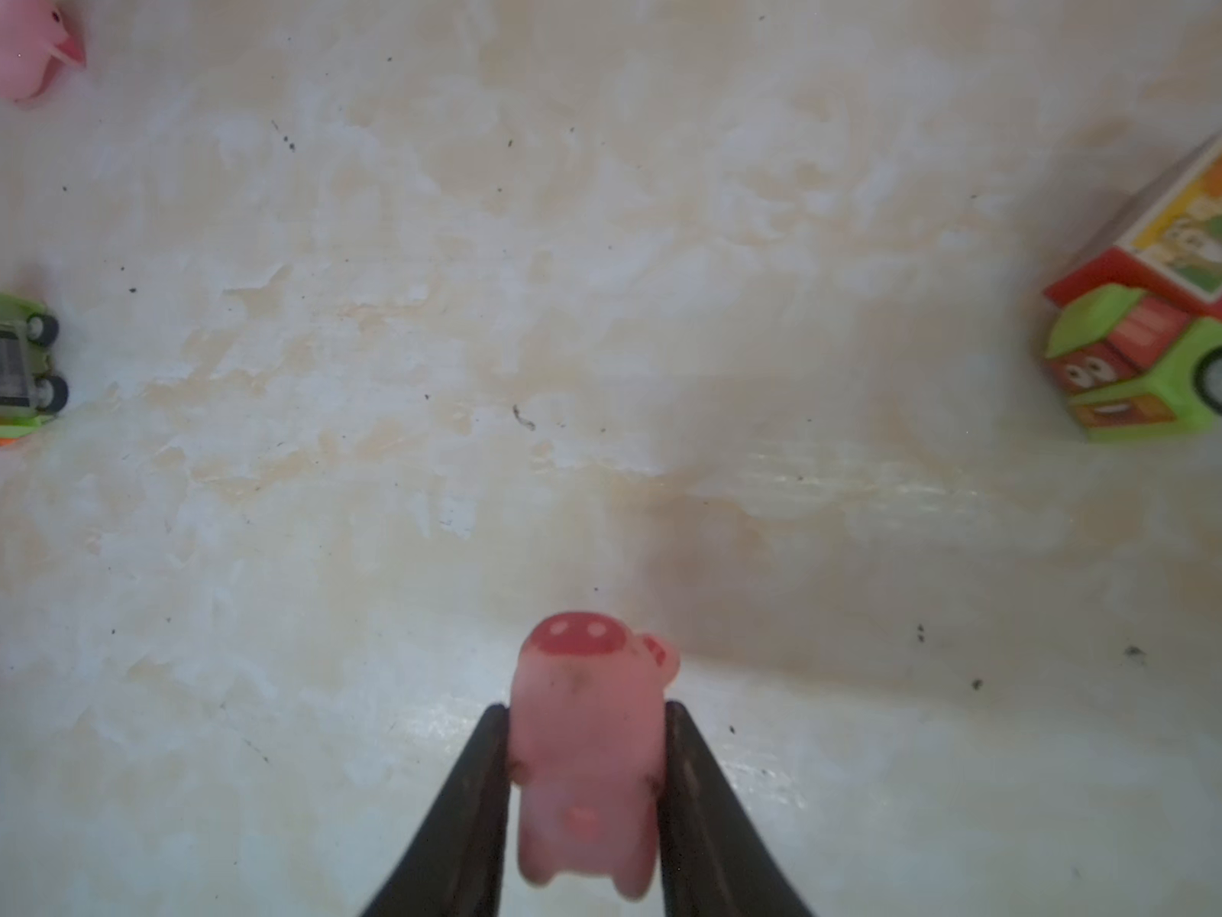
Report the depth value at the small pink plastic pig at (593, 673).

Roughly 8.1 cm

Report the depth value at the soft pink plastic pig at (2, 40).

Roughly 17.7 cm

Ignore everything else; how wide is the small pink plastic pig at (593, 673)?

Roughly 2.5 cm

